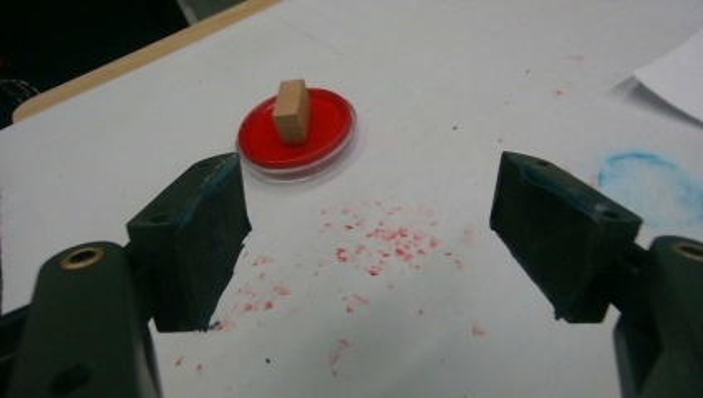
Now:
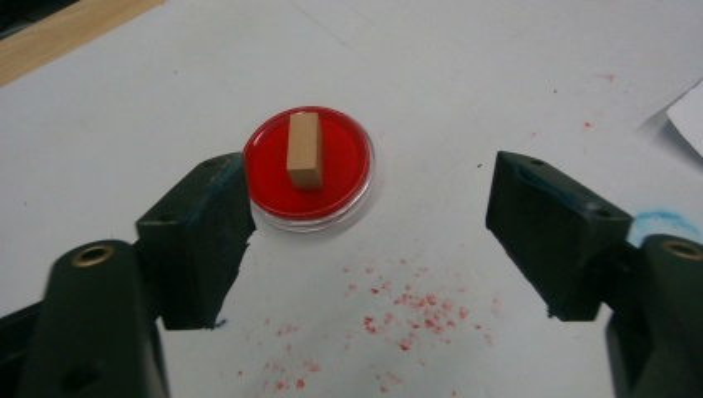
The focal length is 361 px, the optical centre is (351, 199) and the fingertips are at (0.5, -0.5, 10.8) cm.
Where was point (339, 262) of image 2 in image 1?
[317, 206]
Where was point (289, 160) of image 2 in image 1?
[275, 110]
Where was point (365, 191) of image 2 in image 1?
[346, 146]
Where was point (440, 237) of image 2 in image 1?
[415, 183]
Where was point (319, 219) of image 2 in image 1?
[300, 167]
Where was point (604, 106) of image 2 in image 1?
[574, 79]
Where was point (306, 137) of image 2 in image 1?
[291, 94]
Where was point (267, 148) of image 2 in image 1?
[262, 115]
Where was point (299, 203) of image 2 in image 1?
[284, 154]
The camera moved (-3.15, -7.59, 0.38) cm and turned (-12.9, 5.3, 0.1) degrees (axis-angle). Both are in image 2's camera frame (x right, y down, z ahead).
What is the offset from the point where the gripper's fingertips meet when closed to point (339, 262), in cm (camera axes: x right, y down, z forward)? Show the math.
In image 1: (317, 206)
Lens distortion: small
Corrected for the turn = (317, 206) rotated by (12.9, -5.3, -0.1) degrees = (282, 123)
Disparity in y = 123 - 262 = -139 px
Pixels from centre = 123 - 199 = -76 px
Depth = (focal length * move down - pixels from centre * move ahead) / disparity = (361 * (-7.59) - (-76) * 0.38) / (-139) = (-2739.99 - (-28.88)) / (-139) = -2711.11 / (-139) = 19.5 cm
Right of the camera = (x - centre x) * depth / focal length = (339 - 351) * 19.5 / 361 = -0.6 cm
Down from the camera = (y - centre y) * depth / focal length = (262 - 199) * 19.5 / 361 = 3.4 cm
From the fingertips = (right, down, depth) - fingertips = (-0.6, 3.4, 19.5) - (0.5, -0.5, 10.8) = (-1.1, 3.9, 8.7) cm
Would the fingertips close on that exact spot? no
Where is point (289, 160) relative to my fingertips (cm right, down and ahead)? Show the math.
In image 1: (275, 110)
Lens distortion: small
Corrected for the turn = (275, 110) rotated by (12.9, -5.3, -0.1) degrees = (230, 13)
Disparity in y = 13 - 160 = -147 px
Pixels from centre = 13 - 199 = -186 px
Depth = (focal length * move down - pixels from centre * move ahead) / disparity = (361 * (-7.59) - (-186) * 0.38) / (-147) = (-2739.99 - (-70.68)) / (-147) = -2669.31 / (-147) = 18.2 cm
Right of the camera = (x - centre x) * depth / focal length = (289 - 351) * 18.2 / 361 = -3.1 cm
Down from the camera = (y - centre y) * depth / focal length = (160 - 199) * 18.2 / 361 = -2.0 cm
From the fingertips = (right, down, depth) - fingertips = (-3.1, -2.0, 18.2) - (0.5, -0.5, 10.8) = (-3.6, -1.5, 7.4) cm
Would the fingertips close on that exact spot? no
